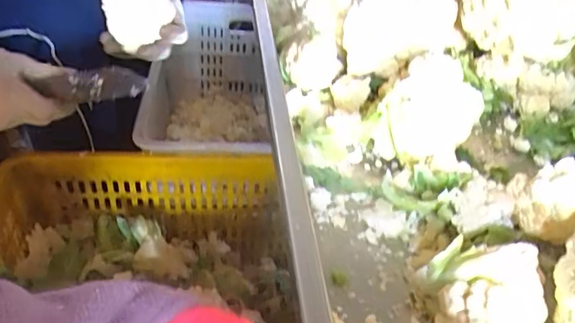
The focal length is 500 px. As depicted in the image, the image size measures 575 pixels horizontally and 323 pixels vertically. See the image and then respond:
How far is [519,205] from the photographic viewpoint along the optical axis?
42.3cm

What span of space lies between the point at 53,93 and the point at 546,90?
0.583 meters

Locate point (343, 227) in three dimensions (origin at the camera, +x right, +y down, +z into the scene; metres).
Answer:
(0.053, 0.062, 0.465)

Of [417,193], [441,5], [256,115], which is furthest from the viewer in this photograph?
[256,115]

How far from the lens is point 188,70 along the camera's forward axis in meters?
1.210

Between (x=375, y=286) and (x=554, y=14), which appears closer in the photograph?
(x=375, y=286)

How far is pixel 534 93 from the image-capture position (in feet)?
1.996

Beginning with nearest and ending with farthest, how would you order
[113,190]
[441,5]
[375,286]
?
[375,286] < [441,5] < [113,190]

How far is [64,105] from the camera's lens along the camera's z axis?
1.829 ft

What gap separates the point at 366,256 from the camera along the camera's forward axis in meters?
0.438

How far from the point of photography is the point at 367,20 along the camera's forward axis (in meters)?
0.559

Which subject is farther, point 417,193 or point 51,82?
point 51,82

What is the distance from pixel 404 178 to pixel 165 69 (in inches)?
35.18

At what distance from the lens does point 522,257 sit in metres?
0.377

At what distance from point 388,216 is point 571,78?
1.268 feet

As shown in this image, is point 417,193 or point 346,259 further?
point 417,193

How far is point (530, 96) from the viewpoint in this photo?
61.3 cm

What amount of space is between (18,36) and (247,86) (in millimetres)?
624

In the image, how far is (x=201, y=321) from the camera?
0.237m

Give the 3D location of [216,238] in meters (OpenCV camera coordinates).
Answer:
(-0.117, 0.128, 0.817)

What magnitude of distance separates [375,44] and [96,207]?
47.9 centimetres

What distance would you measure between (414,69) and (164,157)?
390mm

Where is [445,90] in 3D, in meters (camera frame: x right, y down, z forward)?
(0.164, -0.074, 0.514)
